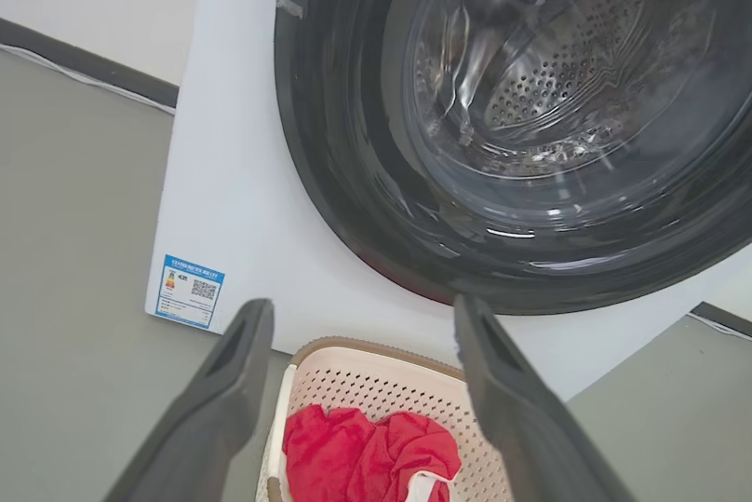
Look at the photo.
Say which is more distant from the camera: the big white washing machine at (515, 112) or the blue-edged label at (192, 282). the blue-edged label
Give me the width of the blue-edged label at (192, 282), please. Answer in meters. 0.071 meters
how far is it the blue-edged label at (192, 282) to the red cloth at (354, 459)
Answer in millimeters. 283 millimeters
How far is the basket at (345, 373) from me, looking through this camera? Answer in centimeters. 51.8 centimeters
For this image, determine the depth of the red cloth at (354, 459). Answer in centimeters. 50.8 centimeters
